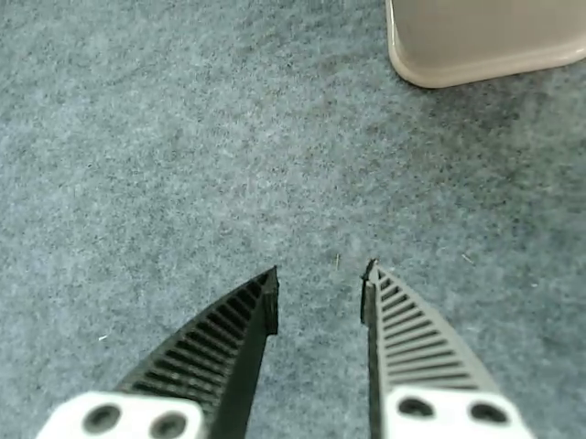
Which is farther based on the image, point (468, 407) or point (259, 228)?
point (259, 228)

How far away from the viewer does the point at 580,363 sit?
11.7 cm

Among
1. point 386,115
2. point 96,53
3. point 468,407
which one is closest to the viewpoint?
point 468,407

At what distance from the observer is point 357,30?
0.162m

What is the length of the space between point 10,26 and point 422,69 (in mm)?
232

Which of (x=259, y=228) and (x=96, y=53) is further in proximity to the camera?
(x=96, y=53)

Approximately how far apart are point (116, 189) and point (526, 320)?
16.6 centimetres

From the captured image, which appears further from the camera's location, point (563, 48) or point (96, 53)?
point (96, 53)

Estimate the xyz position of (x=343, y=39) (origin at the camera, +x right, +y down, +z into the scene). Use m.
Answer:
(0.020, -0.071, 0.163)

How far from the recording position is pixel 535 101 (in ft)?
0.444

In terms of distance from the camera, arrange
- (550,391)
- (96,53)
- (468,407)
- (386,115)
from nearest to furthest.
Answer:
(468,407) → (550,391) → (386,115) → (96,53)

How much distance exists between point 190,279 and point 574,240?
0.432 feet

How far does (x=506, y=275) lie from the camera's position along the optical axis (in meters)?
0.127

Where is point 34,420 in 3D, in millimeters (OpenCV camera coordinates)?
(-110, 85, 175)

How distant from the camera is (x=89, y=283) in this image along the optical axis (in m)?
0.180

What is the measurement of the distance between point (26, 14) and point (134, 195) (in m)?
0.142

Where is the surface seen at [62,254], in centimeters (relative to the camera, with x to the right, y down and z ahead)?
(-10.4, 1.6, 18.8)

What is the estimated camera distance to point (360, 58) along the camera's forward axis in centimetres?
15.9

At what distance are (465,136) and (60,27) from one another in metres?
0.212

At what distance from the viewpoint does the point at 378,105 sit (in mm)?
153

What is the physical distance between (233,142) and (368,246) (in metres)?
0.070

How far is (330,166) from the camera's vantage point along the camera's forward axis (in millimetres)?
154

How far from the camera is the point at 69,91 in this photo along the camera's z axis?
20.8 cm
